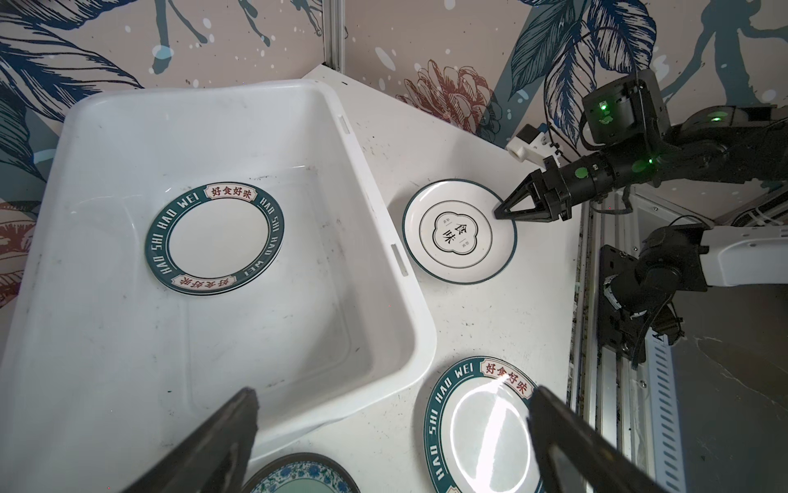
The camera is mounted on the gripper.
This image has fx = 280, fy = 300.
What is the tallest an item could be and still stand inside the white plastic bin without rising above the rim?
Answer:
14.3 cm.
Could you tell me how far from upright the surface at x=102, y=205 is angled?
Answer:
0°.
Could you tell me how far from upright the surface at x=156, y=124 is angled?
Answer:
8°.
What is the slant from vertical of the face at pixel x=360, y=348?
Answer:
86°.
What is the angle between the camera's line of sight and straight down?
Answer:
32°.
